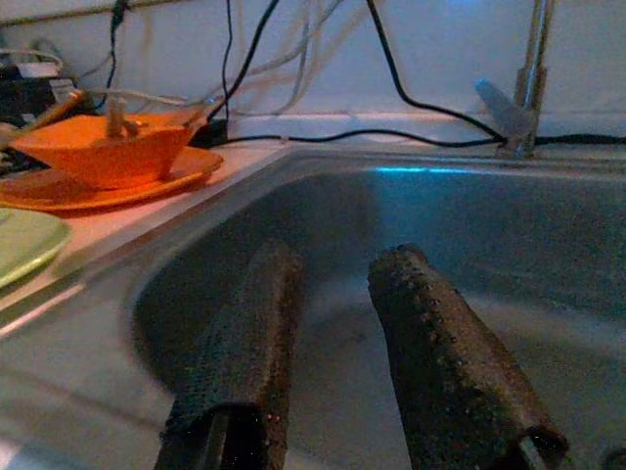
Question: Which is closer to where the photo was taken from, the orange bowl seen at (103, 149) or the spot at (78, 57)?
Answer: the orange bowl seen at (103, 149)

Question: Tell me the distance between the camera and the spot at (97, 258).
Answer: 10.3 inches

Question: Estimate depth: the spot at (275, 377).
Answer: 2.4 inches

